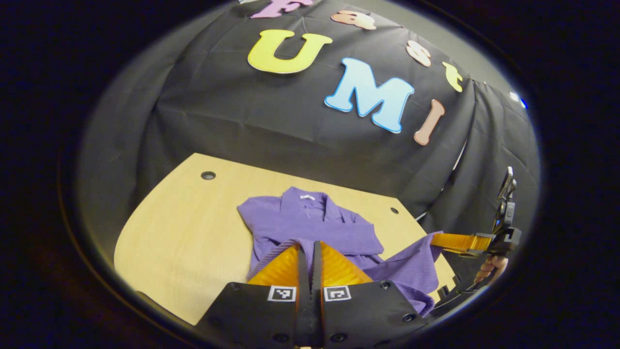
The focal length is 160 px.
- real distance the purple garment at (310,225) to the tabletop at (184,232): 0.368 m
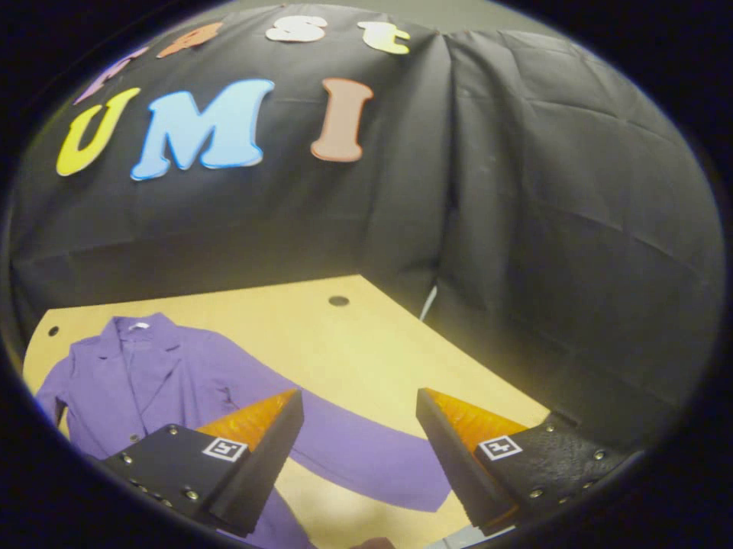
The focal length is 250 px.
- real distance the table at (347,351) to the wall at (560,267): 0.547 m
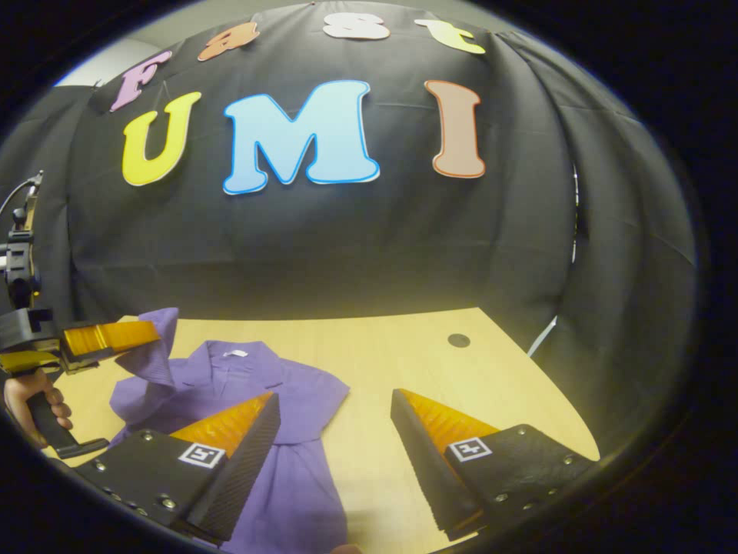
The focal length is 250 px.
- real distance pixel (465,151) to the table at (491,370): 0.529 m
